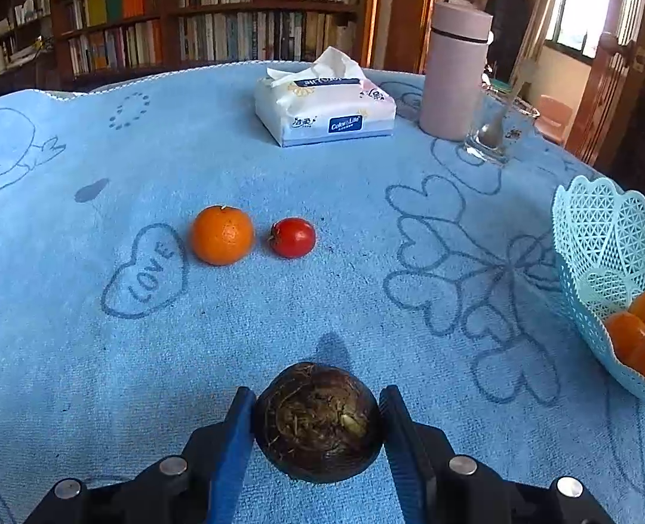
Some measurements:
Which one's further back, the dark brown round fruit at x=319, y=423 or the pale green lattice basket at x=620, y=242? the pale green lattice basket
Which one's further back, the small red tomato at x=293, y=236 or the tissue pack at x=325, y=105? the tissue pack
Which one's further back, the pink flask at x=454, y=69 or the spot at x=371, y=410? the pink flask at x=454, y=69
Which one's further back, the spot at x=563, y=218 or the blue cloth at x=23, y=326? the spot at x=563, y=218
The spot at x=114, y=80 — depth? about 57.2 in
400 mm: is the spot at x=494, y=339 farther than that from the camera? no
